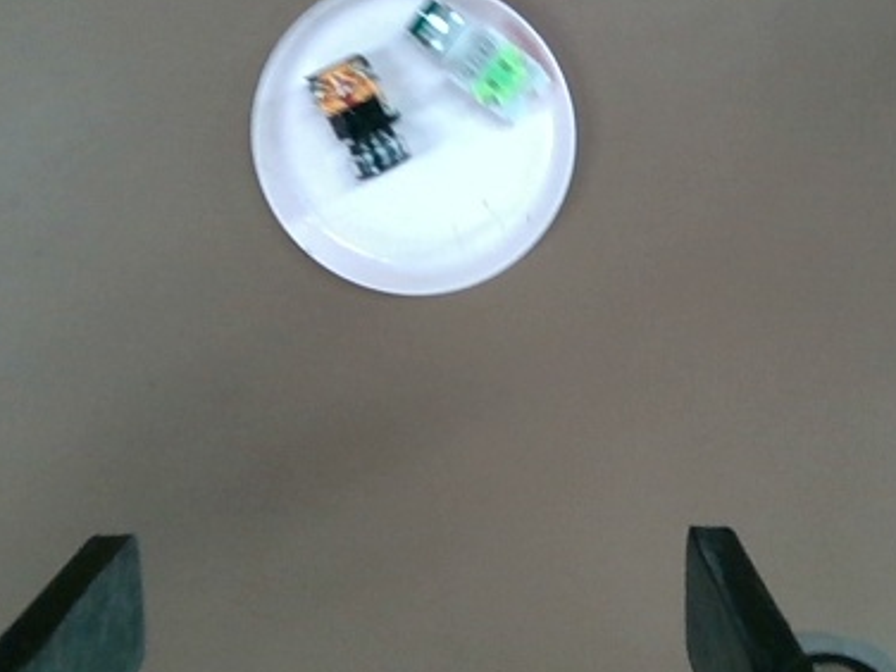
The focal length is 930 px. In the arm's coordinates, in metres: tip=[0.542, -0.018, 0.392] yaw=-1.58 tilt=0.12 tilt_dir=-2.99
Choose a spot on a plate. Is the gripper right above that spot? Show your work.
Plate: at (461, 210)
Where the gripper would land: (446, 173)
Gap right in the image ≈ 0.008 m
Gap up in the image ≈ -0.023 m
Image right, in the arm's axes = (cos(yaw), sin(yaw)) = (cos(-1.58), sin(-1.58)) = (-0.009, -1.000)
Image up, in the arm's axes = (-sin(yaw), cos(yaw)) = (1.000, -0.009)
Move = gap right × image right + gap up × image up = 0.008 × (-0.009, -1.000) + (-0.023) × (1.000, -0.009) = (-0.023, -0.008) m
Target = tip + move = (0.542, -0.018) + (-0.023, -0.008) = (0.519, -0.026) m
Distance to move = √((-0.023)² + (-0.008)²) = 0.024 m
Lined up (within 0.02 m)? 0.024 ≥ 0.02, so no
